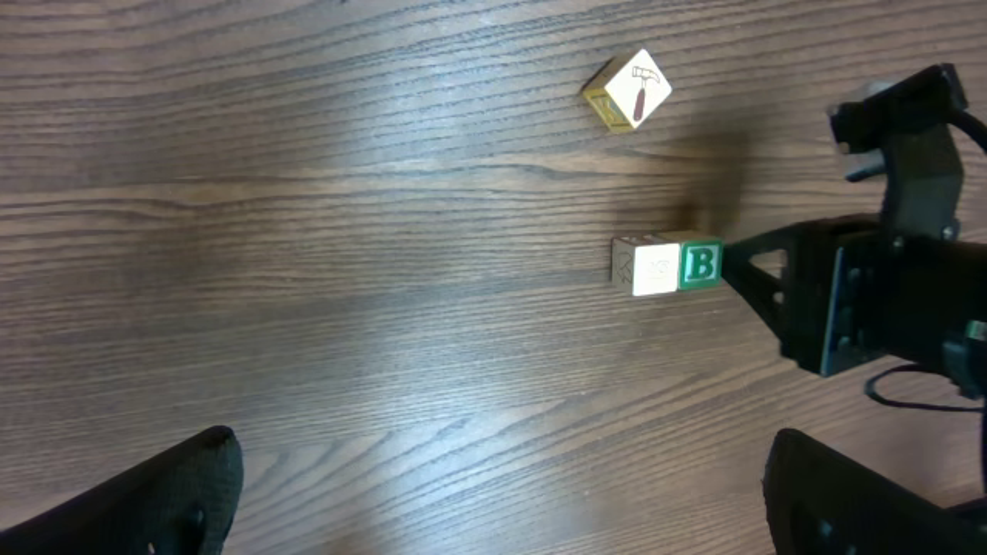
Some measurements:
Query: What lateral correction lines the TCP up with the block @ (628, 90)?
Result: 0.071 metres to the right
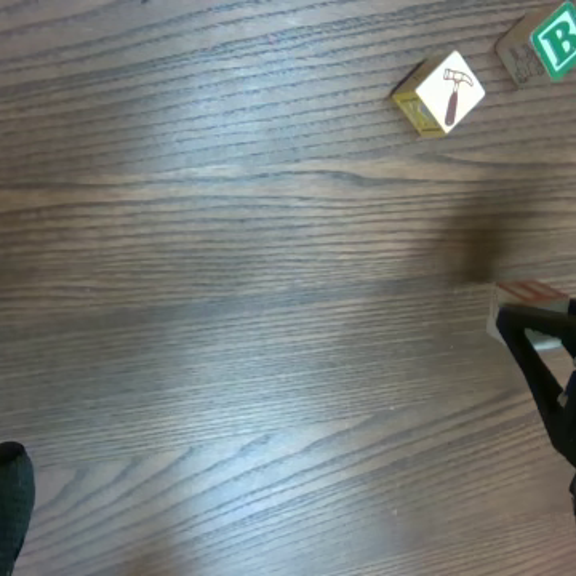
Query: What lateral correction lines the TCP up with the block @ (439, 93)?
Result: 0.073 metres to the right
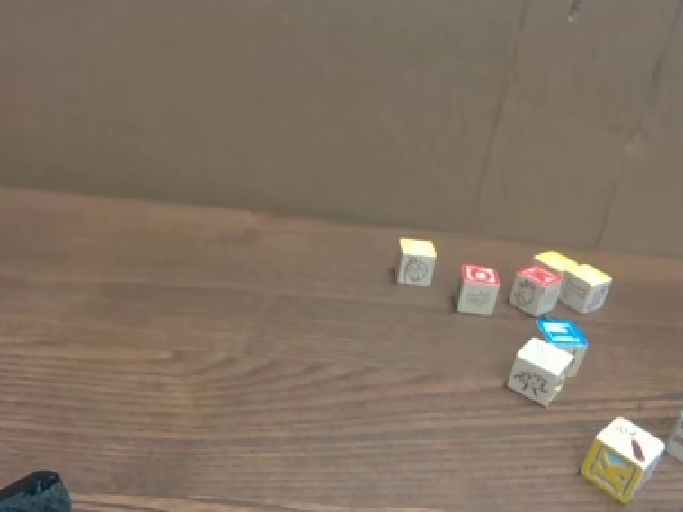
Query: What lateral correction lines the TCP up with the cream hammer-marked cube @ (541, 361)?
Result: 0.116 metres to the right
